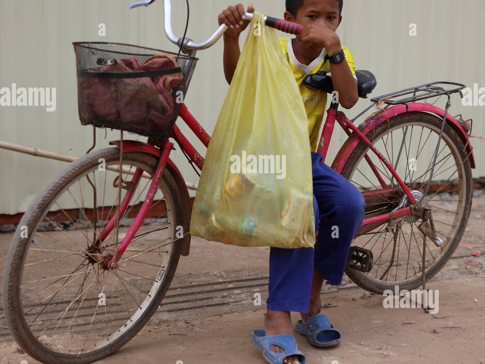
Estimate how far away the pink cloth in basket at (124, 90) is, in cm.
222.5
